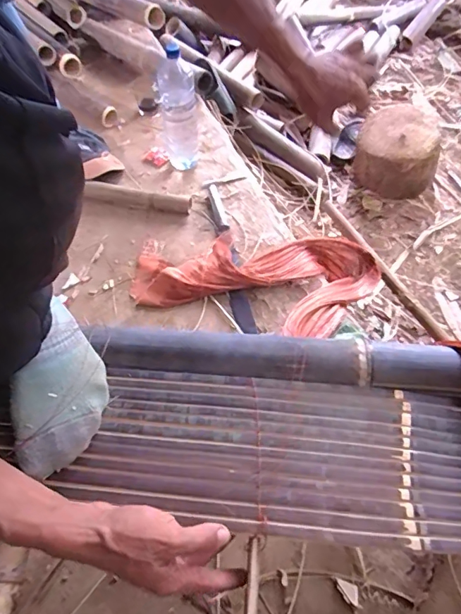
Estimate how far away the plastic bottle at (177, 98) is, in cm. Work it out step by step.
Opposite edges: (170, 41), (186, 171)
Actual size: about 33.0 cm
Size in pixels = sqrt((186 - 170)^2 + (171 - 41)^2) = 131 px
Focal length: about 450 px
Depth = focal length * actual size / size in pixels = 450 * 33.0 / 131 = 113.4 cm
